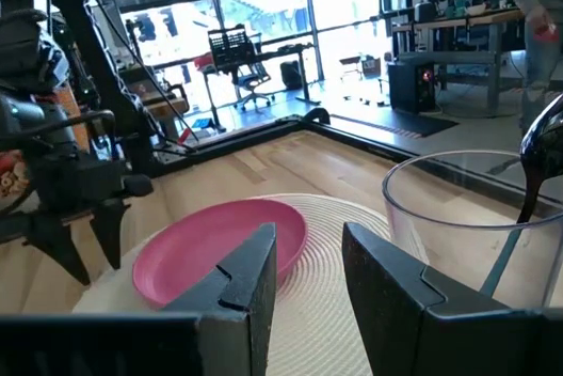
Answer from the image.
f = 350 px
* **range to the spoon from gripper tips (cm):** 15
